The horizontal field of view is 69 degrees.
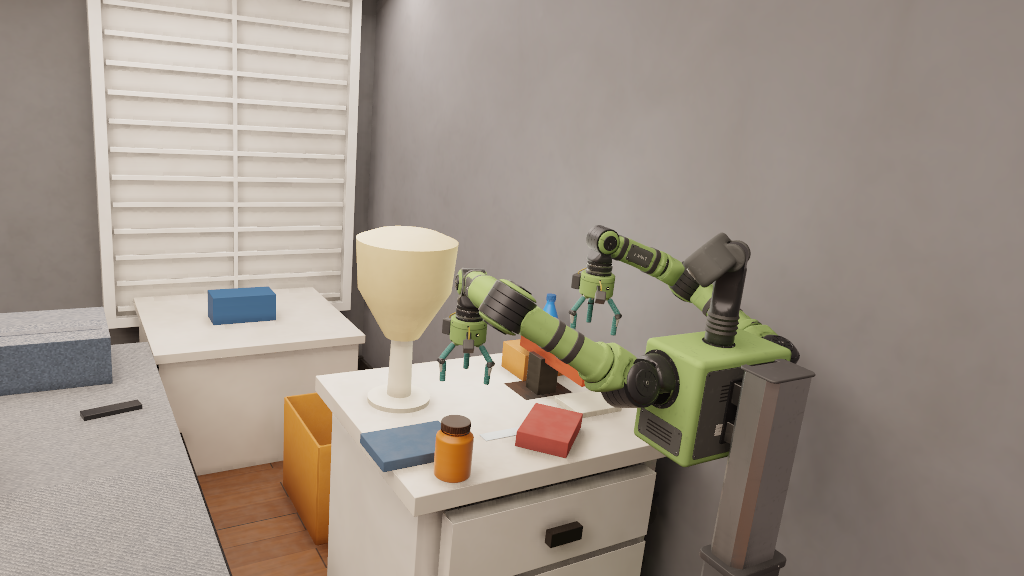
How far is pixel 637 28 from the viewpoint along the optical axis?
2.253 meters

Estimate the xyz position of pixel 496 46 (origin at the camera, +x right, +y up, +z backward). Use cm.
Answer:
(-6.2, 96.5, -296.0)

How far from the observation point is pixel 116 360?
2.916m

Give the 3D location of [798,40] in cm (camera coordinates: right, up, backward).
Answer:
(68.7, 59.3, -177.5)

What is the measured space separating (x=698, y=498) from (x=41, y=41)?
3.324 meters

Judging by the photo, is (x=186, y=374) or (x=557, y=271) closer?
(x=557, y=271)

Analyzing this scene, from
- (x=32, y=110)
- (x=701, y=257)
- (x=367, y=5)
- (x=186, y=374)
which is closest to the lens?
(x=701, y=257)

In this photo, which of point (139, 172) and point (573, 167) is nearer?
point (573, 167)

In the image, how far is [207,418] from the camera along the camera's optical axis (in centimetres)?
318.5

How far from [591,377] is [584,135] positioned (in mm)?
1295

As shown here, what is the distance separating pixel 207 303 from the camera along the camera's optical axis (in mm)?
3662

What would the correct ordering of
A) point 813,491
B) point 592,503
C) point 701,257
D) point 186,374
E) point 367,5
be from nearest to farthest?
point 701,257, point 813,491, point 592,503, point 186,374, point 367,5

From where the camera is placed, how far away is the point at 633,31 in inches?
89.32

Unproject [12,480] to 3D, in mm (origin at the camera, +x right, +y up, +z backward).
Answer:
(-1390, -536, -2060)

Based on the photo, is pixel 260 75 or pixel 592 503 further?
pixel 260 75

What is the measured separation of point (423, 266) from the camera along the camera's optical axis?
6.342 ft

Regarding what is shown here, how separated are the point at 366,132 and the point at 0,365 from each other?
2.197 meters

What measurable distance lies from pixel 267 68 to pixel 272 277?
42.21 inches

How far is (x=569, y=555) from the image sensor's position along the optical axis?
78.01 inches

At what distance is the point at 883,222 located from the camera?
1.620 m

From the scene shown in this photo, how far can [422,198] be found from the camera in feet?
11.940

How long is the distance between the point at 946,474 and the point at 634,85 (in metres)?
1.360

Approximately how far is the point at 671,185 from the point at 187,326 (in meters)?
2.296
